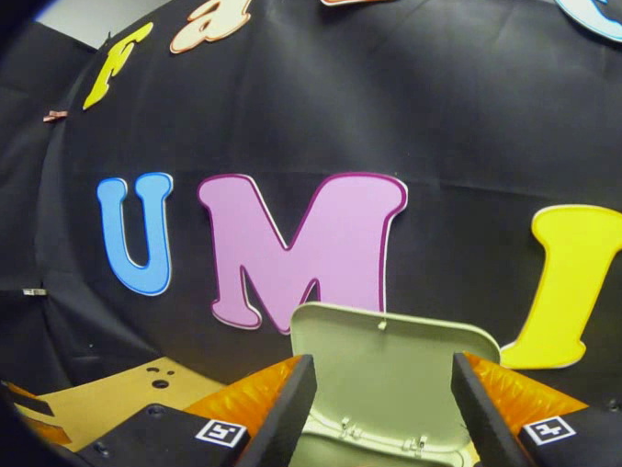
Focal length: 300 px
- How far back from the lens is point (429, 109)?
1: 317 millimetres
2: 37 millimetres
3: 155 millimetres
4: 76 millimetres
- 1
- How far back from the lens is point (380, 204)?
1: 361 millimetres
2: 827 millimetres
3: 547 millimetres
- 1
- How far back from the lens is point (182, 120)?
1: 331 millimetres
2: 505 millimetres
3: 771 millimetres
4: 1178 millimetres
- 2
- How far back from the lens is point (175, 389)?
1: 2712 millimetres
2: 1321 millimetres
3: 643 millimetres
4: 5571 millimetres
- 3
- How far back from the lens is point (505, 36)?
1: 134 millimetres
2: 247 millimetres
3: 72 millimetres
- 2
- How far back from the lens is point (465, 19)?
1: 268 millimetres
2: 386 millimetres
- 1
